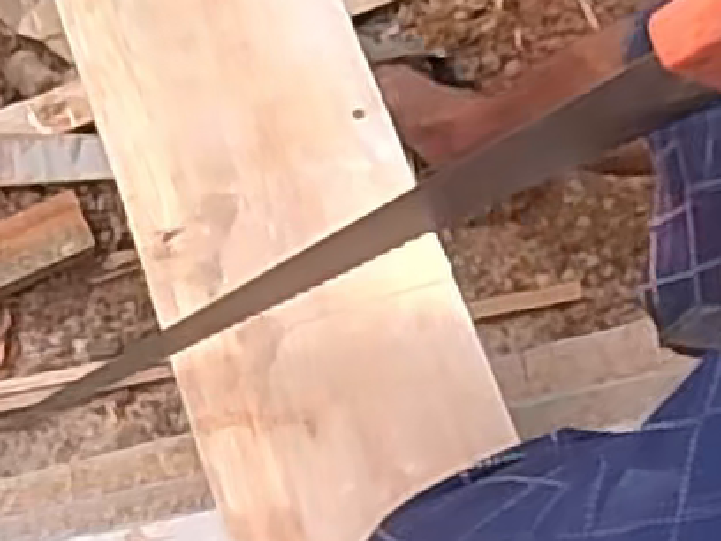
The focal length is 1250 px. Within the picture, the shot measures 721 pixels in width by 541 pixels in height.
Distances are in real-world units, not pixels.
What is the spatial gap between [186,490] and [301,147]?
27.1cm

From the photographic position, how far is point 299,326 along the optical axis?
0.662 m

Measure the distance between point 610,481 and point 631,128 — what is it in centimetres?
13.9

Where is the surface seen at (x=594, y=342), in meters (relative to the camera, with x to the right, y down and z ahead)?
(0.168, 0.052, 0.939)

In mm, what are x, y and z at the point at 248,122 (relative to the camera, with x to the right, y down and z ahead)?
(-63, -83, 699)

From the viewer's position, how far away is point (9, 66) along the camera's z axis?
1182mm

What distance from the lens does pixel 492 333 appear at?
44.19 inches

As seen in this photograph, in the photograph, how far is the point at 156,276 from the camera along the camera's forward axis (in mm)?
662

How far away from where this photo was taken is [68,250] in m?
1.092

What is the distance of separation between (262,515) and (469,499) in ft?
0.458

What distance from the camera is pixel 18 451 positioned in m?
1.059

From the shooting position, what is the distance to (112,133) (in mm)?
700

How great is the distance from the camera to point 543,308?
114.3 centimetres

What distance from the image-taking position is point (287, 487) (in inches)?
25.06

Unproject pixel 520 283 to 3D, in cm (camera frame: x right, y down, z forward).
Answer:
(14.2, 1.2, 115.4)
